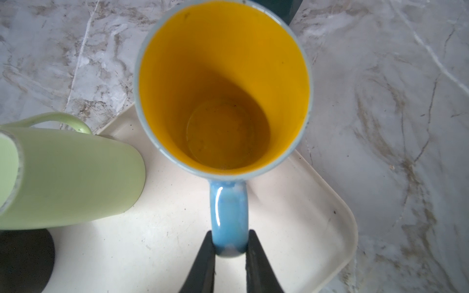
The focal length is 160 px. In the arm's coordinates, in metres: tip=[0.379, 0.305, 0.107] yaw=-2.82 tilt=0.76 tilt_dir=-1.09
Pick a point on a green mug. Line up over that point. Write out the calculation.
Green mug: at (63, 172)
Where the gripper would land: (229, 239)
Gap right in the picture ~ -0.116 m
Gap up in the picture ~ 0.038 m
Picture right, in the arm's axes = (cos(yaw), sin(yaw)) = (cos(-2.82), sin(-2.82)) = (-0.949, -0.316)
Picture up, in the arm's axes = (-sin(yaw), cos(yaw)) = (0.316, -0.949)
Move = gap right * picture right + gap up * picture up = -0.116 * (-0.949, -0.316) + 0.038 * (0.316, -0.949) = (0.122, 0.001) m
New position = tip + move = (0.379, 0.305) + (0.122, 0.001) = (0.501, 0.306) m
Length of the move = sqrt(0.122**2 + 0.001**2) = 0.122 m
Already lined up (within 0.02 m)? 0.122 >= 0.02, so no
